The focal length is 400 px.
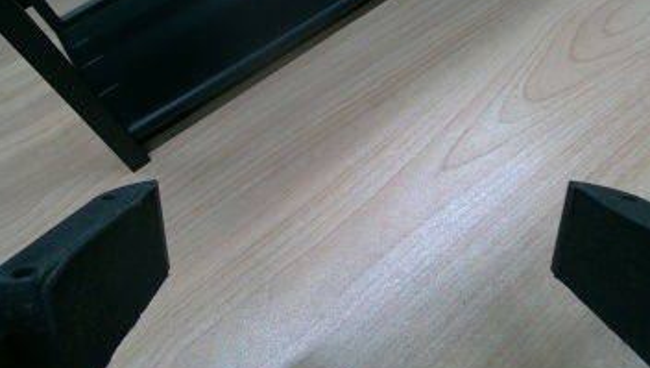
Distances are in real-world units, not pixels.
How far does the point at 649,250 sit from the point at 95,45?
0.43 m

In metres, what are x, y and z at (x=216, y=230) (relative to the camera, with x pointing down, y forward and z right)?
(0.025, 0.221, -0.059)

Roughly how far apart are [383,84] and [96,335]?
230mm

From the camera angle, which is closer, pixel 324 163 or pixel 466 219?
pixel 466 219

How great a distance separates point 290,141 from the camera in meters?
0.25

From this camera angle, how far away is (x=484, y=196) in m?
0.20

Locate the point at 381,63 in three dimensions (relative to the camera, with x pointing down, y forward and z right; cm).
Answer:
(-8.4, 27.8, 3.9)

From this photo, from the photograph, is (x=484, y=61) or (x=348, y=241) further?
(x=484, y=61)

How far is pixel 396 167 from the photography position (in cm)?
21.9

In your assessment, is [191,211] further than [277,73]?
No

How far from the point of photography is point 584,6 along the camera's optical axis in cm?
26.7

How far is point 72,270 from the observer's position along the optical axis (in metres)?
0.06

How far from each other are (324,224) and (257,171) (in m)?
0.06

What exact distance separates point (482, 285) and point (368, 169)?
0.09 meters

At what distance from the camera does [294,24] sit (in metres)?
0.31

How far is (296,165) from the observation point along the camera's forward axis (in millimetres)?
237

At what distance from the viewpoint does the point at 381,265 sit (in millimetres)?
185

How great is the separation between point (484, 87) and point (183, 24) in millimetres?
262

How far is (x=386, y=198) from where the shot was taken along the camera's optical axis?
8.15 inches

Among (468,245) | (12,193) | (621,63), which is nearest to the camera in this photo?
(468,245)

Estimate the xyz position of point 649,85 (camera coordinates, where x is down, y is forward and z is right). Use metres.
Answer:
(-0.052, 0.214, 0.172)

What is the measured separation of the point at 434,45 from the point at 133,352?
25.8 cm

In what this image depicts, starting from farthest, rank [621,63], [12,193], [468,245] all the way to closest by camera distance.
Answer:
[12,193] > [621,63] > [468,245]
